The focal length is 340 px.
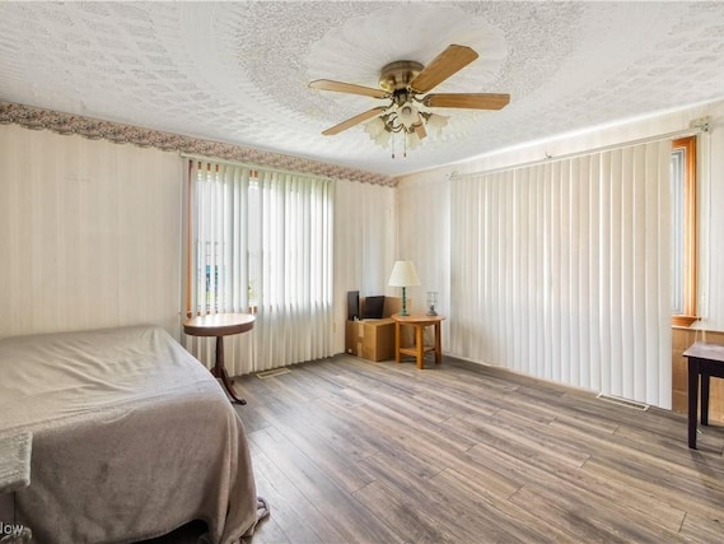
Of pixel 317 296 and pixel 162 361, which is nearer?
pixel 162 361

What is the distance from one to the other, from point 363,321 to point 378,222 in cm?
144

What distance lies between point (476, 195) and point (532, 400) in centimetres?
223

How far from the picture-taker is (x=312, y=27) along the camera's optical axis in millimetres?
1701

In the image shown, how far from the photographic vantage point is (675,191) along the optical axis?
2.82 meters

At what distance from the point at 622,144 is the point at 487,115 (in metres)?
1.22

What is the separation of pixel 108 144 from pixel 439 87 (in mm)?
2783

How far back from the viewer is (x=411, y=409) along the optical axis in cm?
287

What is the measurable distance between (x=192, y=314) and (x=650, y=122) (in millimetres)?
4375

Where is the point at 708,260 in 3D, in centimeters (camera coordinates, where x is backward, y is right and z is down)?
(-263, 263, -9)

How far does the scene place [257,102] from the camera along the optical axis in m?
2.55

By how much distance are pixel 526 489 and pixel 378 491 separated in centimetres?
81

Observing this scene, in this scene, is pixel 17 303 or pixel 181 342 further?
pixel 181 342

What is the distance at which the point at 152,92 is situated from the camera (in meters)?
2.37

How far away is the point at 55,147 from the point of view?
2736 millimetres

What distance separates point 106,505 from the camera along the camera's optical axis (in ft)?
4.43

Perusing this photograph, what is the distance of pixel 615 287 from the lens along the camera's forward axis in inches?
119

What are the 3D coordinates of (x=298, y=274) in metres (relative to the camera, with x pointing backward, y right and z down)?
(-4.07, -0.75, 0.03)

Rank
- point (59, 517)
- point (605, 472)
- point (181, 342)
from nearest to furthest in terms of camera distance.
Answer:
point (59, 517) → point (605, 472) → point (181, 342)

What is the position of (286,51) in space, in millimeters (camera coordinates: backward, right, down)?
(-1902, -415, -1219)

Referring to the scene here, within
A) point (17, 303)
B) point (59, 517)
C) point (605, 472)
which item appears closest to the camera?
point (59, 517)

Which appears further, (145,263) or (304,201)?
(304,201)

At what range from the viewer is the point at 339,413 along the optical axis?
9.21ft
